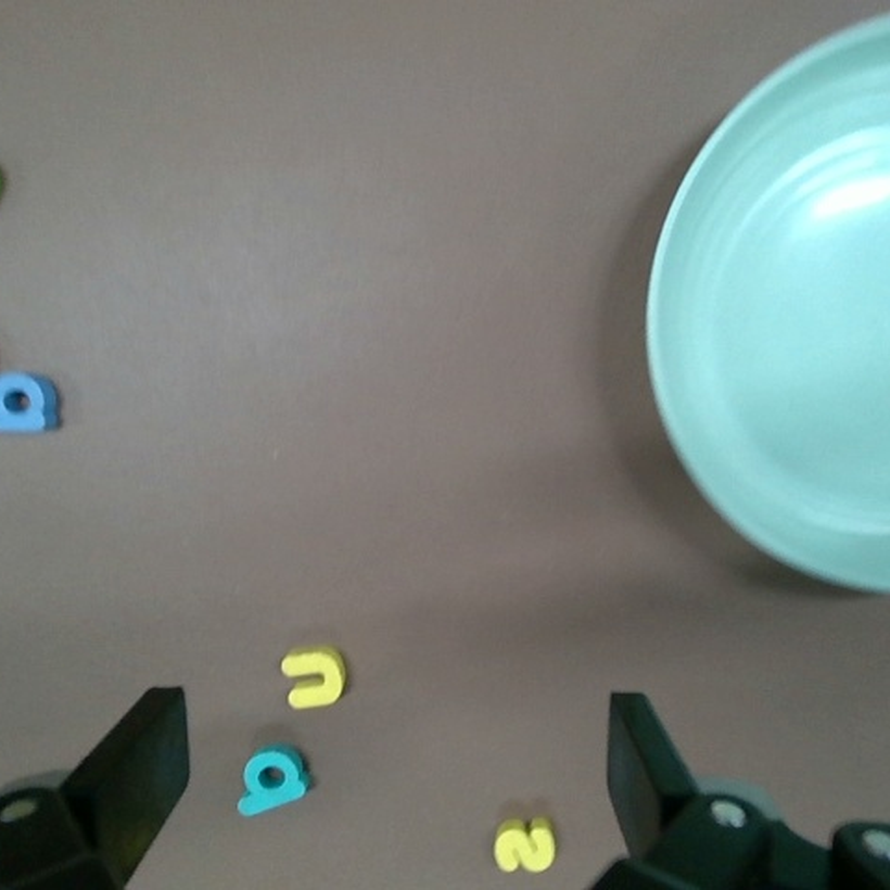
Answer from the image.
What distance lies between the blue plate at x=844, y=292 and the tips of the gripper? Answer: approx 223 mm
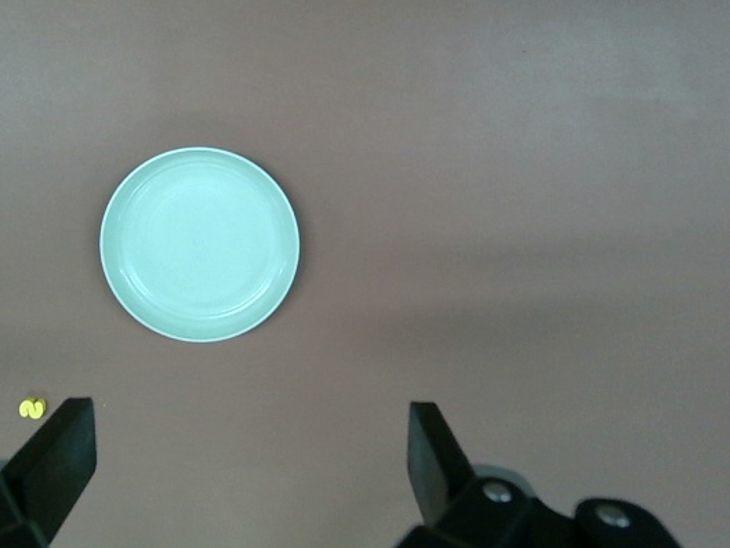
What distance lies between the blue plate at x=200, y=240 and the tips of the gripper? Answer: approx 400 mm
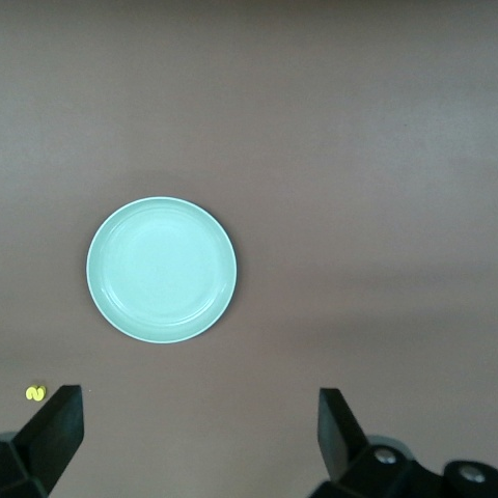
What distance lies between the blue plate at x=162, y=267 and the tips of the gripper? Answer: approx 401 mm
